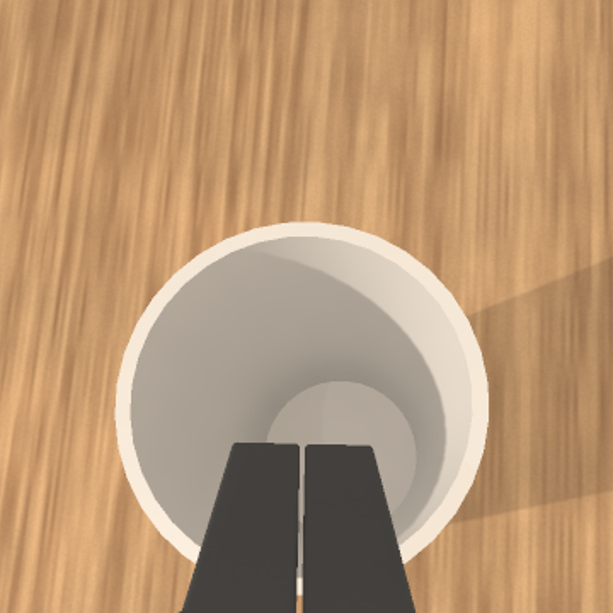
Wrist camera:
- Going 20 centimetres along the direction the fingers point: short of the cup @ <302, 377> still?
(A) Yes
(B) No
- (B) No
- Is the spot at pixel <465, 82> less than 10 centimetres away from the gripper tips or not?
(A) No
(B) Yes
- (A) No
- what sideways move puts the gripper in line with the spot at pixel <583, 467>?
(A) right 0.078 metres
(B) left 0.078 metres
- (A) right 0.078 metres
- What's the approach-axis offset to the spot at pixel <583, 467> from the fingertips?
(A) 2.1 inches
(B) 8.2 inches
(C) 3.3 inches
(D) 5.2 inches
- (D) 5.2 inches
